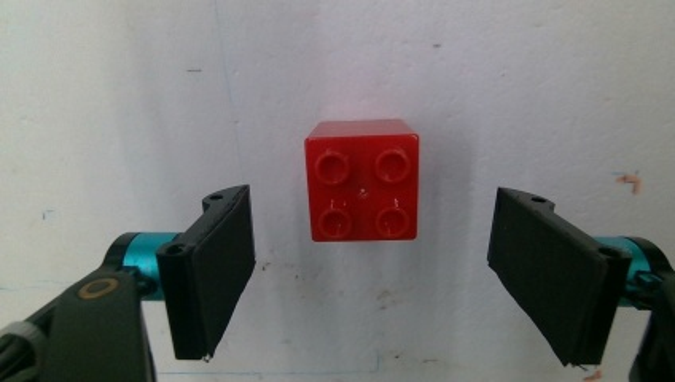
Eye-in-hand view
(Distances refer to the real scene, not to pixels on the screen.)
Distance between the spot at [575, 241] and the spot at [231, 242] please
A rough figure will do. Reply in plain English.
Looks like 8 cm.
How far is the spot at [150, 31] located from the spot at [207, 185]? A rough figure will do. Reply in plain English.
Looks like 6 cm.
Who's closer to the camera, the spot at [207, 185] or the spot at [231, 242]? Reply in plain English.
The spot at [231, 242] sits closer.
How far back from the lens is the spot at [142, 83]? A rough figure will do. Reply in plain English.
Close to 13 cm.
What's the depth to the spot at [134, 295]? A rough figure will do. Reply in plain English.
6 cm or so.
